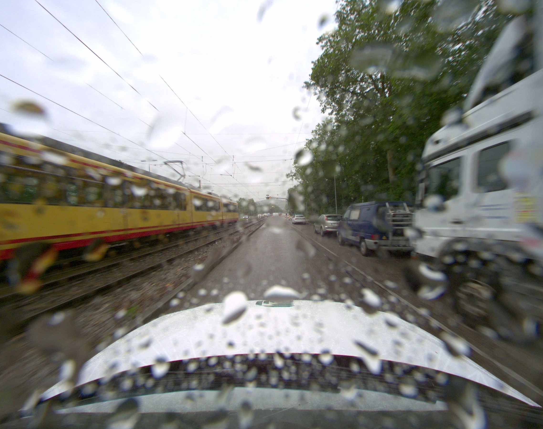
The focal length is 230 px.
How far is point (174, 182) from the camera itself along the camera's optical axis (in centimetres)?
1483

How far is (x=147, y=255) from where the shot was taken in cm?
882

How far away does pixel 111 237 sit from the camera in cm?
852

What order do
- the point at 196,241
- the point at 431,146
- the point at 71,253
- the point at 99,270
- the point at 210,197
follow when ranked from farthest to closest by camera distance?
the point at 210,197 > the point at 196,241 > the point at 71,253 > the point at 99,270 > the point at 431,146

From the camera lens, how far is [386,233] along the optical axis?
7.65 metres

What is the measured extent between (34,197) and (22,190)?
29cm

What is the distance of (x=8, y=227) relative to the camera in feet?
17.5

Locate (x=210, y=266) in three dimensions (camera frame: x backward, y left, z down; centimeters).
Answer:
(-638, 167, 141)

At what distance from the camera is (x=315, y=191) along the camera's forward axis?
4701cm

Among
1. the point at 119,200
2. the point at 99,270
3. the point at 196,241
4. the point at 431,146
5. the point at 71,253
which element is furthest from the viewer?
the point at 196,241

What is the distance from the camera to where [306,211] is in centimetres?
7299

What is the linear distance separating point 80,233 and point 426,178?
9204 mm

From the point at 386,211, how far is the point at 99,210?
32.8 feet

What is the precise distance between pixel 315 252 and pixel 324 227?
6.29m

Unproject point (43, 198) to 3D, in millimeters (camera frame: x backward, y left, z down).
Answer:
(-6166, 6077, -434)

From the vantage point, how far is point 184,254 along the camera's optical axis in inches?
345

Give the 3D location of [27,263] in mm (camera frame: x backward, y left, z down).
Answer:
(-6043, 6350, 1267)

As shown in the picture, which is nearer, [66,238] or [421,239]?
[421,239]

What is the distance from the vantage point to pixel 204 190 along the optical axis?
68.0ft

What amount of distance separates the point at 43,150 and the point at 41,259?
290cm

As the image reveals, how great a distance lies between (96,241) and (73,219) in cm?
117

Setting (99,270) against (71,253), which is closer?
(99,270)

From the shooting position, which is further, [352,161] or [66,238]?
[352,161]
